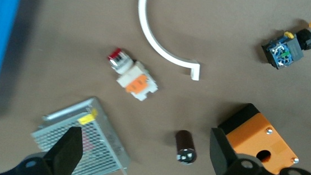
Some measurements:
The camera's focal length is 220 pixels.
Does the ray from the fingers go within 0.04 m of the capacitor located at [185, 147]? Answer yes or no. no
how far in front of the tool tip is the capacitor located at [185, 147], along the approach 151 mm
